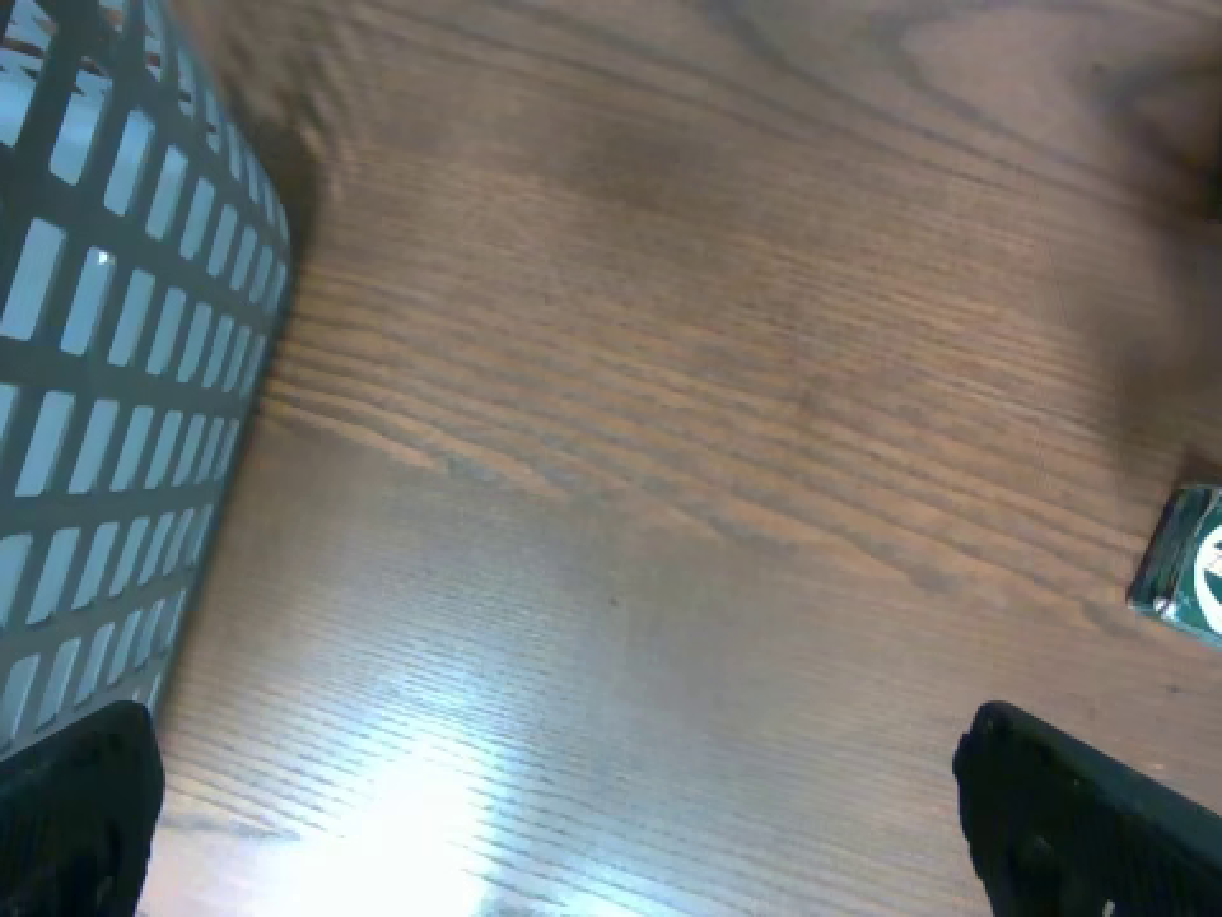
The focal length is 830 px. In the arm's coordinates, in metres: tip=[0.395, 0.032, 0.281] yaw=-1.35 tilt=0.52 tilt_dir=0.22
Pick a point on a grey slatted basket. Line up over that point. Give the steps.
Grey slatted basket: at (21, 347)
Where the gripper would land: (549, 575)
Gap right in the picture ≈ -0.118 m
Gap up in the picture ≈ 0.063 m
Picture right, in the arm's axes = (cos(yaw), sin(yaw)) = (cos(-1.35), sin(-1.35)) = (0.219, -0.976)
Picture up, in the arm's axes = (-sin(yaw), cos(yaw)) = (0.976, 0.219)
Move = gap right · picture right + gap up · picture up = -0.118 · (0.219, -0.976) + 0.063 · (0.976, 0.219) = (0.036, 0.129) m
Target = tip + move = (0.395, 0.032) + (0.036, 0.129) = (0.431, 0.161) m
Distance to move = √(0.036² + 0.129²) = 0.134 m
Lined up before moving (within 0.02 m)? 0.134 ≥ 0.02, so no
